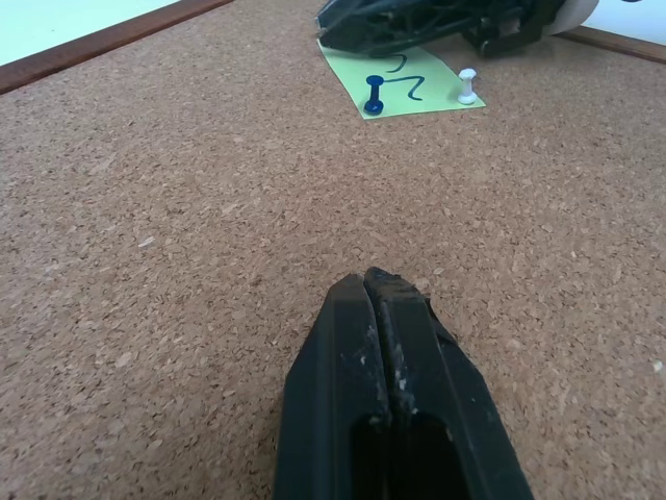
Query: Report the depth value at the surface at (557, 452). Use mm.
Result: Depth: 84 millimetres.
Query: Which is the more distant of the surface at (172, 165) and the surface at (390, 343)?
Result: The surface at (172, 165) is more distant.
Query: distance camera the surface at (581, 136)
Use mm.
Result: 160 millimetres from the camera.
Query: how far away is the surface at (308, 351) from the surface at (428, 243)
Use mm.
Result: Estimated: 59 millimetres.
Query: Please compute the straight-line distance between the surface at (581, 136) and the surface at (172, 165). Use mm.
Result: Looks like 154 millimetres.
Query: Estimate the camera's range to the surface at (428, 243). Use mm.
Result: I'd estimate 120 millimetres.
